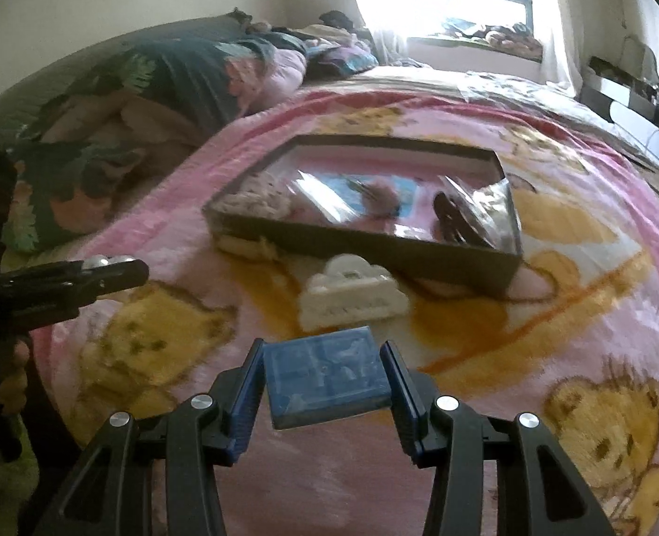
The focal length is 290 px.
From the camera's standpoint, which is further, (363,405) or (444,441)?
(363,405)

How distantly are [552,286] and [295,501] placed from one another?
0.253 m

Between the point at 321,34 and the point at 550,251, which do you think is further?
the point at 321,34

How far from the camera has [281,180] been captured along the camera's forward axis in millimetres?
383

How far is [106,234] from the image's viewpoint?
0.363m

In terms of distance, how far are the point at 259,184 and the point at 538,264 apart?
30.3 cm

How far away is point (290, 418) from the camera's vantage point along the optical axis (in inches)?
3.17

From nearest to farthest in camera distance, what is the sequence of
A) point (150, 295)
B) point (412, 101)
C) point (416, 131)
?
point (150, 295), point (416, 131), point (412, 101)

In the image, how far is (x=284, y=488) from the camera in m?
0.121

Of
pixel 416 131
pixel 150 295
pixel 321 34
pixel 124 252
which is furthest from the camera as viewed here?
pixel 321 34

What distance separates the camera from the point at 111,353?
0.641ft

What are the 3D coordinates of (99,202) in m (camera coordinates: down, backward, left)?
(-0.130, -0.411, 0.440)

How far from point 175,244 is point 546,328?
1.257ft

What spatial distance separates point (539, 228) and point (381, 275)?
0.692ft

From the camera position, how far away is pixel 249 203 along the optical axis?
0.277 meters

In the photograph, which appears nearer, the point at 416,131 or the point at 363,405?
the point at 363,405

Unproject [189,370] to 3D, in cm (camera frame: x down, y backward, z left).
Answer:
(7.2, -17.7, 9.9)

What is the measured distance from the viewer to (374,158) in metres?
0.393

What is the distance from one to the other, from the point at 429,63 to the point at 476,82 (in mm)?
1584

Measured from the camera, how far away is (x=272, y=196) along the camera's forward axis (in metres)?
0.294

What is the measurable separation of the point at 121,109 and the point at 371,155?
0.621 m

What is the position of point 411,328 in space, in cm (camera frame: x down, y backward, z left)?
(4.1, -19.0, -5.7)

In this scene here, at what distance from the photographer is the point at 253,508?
0.114 metres
